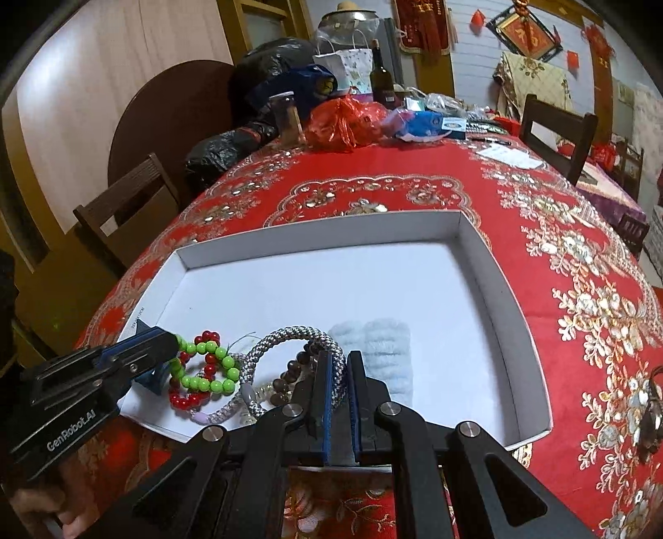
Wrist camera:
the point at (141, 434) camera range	15 cm.
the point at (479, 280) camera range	19 cm.
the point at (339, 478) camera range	12 cm.
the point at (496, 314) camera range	16 cm.
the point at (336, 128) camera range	52 cm.
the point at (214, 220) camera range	40 cm.
